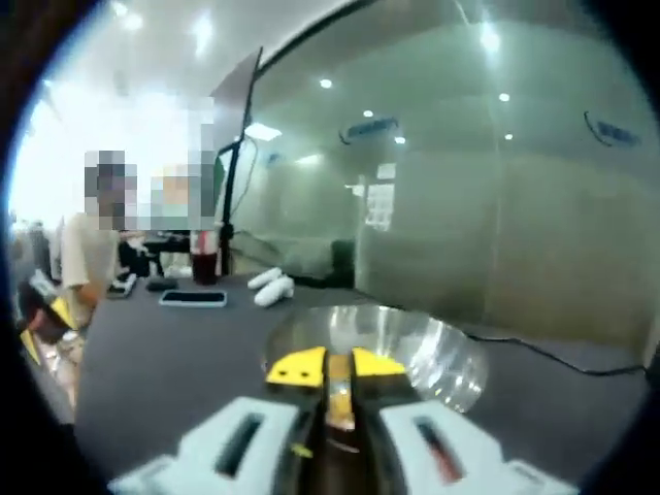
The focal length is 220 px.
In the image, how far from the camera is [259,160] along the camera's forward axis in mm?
1155

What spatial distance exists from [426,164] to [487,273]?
0.32 metres

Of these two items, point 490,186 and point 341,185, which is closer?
point 490,186

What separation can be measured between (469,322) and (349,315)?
14.72 inches

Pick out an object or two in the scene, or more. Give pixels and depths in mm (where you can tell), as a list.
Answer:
- stainless steel bowl (411, 345): 208 mm
- QQ candy (337, 402)

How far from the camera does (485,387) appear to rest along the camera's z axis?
200 mm

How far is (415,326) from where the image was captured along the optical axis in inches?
9.02

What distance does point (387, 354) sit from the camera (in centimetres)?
21.4

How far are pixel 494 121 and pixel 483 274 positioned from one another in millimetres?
383

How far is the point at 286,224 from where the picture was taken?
0.96 meters

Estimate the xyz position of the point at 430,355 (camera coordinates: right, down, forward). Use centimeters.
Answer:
(9.3, 10.8, 18.9)

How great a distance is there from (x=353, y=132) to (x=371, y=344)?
684 mm

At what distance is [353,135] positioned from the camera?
2.216 feet

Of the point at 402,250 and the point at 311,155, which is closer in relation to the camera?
the point at 402,250

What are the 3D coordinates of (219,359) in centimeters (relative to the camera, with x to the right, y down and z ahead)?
(-16.6, 15.1, 23.8)

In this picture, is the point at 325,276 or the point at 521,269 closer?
the point at 521,269

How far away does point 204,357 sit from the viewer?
233 millimetres

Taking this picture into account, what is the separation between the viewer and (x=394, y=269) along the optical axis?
60.3cm
